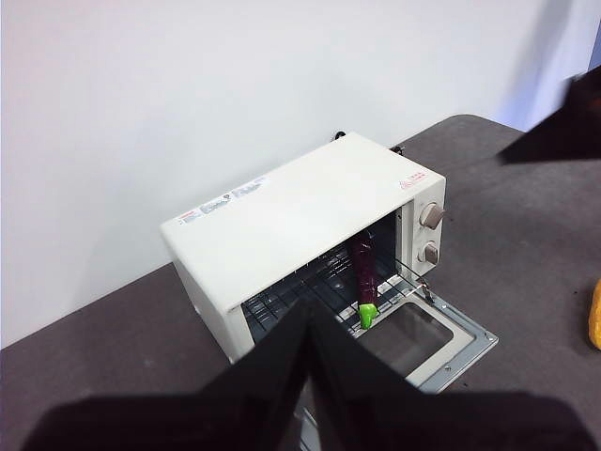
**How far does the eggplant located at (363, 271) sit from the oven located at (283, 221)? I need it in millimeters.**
140mm

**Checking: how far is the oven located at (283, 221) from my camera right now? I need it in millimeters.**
572mm

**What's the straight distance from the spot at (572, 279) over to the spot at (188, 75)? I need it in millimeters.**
702mm

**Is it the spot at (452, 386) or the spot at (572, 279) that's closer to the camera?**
The spot at (452, 386)

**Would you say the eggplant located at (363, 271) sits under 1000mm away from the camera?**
Yep

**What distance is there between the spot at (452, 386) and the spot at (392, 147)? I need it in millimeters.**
657mm

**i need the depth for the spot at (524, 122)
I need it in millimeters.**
1402mm

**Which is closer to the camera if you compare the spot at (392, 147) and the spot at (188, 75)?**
The spot at (188, 75)

